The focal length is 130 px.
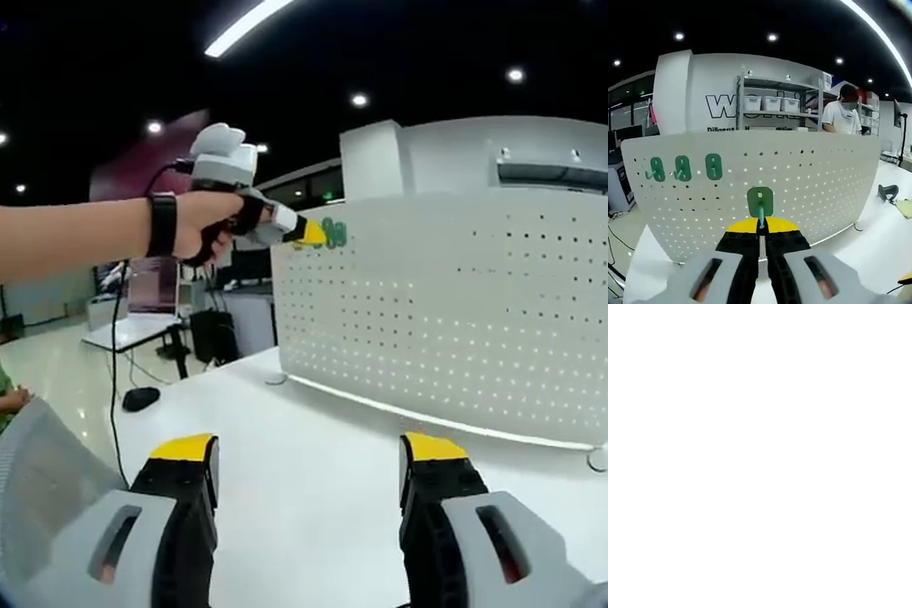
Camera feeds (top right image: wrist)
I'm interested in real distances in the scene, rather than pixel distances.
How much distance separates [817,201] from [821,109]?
7.970 ft

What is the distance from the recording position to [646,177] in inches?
6.85

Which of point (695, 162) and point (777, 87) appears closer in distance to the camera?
point (695, 162)

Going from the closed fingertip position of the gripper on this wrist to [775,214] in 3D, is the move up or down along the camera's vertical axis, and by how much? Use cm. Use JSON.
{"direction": "down", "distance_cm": 7.9}

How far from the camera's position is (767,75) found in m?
2.489

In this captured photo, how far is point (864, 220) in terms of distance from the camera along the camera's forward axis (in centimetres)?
40.8

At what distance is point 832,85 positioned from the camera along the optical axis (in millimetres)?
2964

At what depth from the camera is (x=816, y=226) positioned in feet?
1.044

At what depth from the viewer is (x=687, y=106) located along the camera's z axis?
2198mm

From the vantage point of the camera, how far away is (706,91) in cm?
224.1

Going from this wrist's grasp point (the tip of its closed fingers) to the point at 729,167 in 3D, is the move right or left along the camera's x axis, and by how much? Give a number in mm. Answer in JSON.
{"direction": "left", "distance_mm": 46}

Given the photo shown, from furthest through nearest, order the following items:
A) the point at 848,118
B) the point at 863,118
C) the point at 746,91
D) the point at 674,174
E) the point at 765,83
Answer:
the point at 863,118
the point at 746,91
the point at 765,83
the point at 848,118
the point at 674,174

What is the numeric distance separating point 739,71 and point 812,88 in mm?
1483

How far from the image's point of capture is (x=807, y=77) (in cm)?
272.7

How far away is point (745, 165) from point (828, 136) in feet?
0.569

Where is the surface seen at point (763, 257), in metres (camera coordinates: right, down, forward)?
(0.011, 0.307, 0.302)

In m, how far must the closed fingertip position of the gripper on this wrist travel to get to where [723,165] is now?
0.106

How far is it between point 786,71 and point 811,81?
62.6cm

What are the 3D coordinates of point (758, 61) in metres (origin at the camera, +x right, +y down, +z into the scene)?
(-0.030, -1.916, 2.356)

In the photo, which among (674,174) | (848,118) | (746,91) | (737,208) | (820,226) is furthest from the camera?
(746,91)

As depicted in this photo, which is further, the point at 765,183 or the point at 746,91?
the point at 746,91

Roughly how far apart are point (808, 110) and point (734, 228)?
2.747m

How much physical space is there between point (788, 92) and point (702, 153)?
2906 mm

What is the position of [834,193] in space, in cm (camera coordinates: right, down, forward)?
(19.7, 10.6, 29.9)

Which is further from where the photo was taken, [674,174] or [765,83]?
[765,83]

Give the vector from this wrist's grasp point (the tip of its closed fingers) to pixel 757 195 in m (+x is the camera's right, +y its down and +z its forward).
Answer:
(0.001, -0.012, -0.001)

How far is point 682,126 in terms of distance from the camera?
6.758 ft
